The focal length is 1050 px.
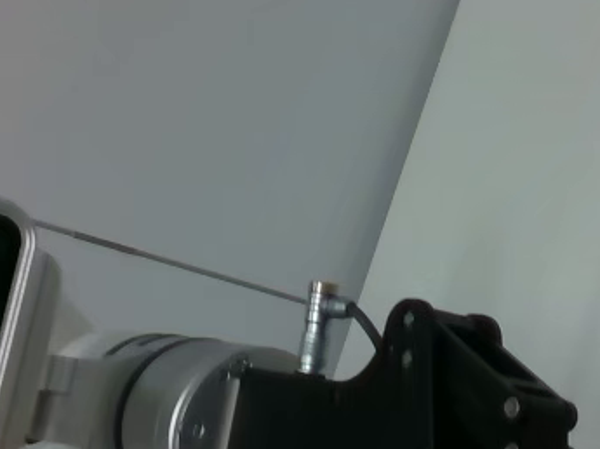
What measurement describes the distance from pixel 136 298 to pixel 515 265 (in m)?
0.31

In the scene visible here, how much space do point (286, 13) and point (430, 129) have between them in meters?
0.14

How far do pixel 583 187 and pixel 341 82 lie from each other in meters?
0.30

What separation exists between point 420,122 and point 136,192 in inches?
8.61

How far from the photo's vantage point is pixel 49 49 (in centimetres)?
74.7

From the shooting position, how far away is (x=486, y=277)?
2.037 ft

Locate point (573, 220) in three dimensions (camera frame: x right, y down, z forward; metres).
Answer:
(0.144, -0.002, 0.550)

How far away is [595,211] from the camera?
0.53 meters

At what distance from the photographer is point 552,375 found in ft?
1.72

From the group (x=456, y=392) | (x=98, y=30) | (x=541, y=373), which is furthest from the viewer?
(x=98, y=30)

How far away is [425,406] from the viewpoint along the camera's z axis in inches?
10.12

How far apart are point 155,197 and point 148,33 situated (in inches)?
4.66

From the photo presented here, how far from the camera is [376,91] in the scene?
0.82 meters

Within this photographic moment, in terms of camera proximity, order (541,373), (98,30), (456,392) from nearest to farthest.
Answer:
(456,392) → (541,373) → (98,30)

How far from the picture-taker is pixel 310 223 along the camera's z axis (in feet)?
2.69

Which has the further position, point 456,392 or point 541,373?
point 541,373

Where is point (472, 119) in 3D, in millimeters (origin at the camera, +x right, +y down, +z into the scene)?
(117, -72, 712)

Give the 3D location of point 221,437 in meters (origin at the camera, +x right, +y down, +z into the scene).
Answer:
(-0.025, 0.067, 0.336)

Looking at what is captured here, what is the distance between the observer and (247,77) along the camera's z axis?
0.79m

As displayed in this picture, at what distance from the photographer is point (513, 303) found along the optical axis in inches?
22.87

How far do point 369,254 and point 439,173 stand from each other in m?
0.13

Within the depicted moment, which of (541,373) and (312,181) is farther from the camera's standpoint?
(312,181)
